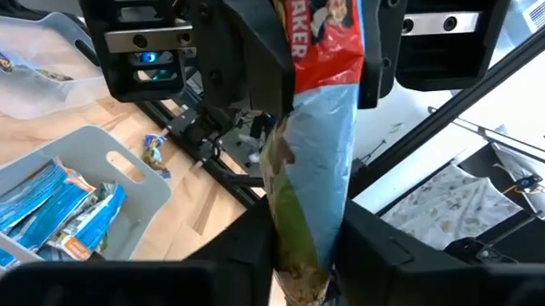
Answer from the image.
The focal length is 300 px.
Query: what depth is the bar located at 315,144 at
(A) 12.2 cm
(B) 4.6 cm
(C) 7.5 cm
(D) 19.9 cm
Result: C
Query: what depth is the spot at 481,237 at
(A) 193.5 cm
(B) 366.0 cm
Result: A
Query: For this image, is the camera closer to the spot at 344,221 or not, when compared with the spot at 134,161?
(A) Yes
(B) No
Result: A
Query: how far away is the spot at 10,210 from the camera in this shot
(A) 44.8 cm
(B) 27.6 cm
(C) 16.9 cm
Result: B
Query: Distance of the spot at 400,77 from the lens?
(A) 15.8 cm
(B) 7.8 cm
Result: A
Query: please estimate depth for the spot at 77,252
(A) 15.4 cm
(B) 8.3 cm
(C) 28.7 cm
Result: C
